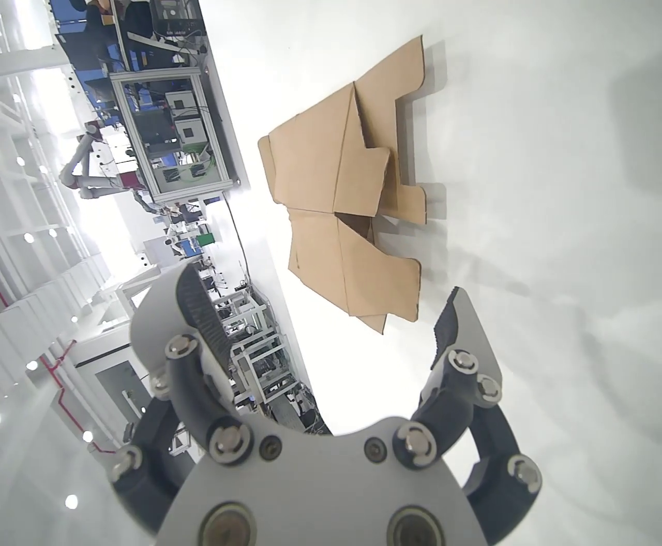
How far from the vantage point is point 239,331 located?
443.6 centimetres

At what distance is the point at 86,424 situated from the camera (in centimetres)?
958.3

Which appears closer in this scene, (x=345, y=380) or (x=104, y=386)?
(x=345, y=380)

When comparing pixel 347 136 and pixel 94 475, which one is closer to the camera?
pixel 347 136

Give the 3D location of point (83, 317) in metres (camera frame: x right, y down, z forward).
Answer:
(-9.381, 1.592, 9.154)

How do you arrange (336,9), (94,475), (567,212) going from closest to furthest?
(567,212) → (336,9) → (94,475)

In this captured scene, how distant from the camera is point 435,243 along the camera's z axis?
0.147 metres

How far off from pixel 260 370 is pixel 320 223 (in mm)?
5212

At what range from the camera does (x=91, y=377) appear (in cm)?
934.8

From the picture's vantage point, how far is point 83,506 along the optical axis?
24.799 feet

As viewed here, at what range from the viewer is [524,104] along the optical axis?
88 mm

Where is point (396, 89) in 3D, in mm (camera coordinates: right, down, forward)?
(36, -93, 119)

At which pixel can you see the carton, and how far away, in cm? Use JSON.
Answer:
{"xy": [336, 207], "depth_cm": 16.0}

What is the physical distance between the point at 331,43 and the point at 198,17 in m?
2.866

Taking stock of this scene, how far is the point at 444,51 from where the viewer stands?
103mm

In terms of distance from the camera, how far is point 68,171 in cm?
229.4

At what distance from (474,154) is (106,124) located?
12.333ft

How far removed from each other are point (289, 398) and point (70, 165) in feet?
14.688
